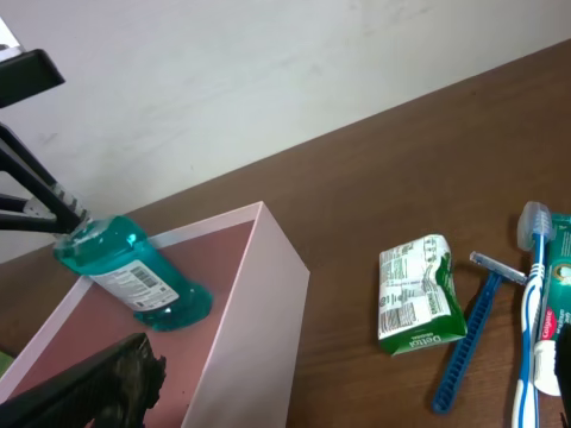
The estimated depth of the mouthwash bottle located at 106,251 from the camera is 12.6in.
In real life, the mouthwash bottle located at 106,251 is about 5.3in long.
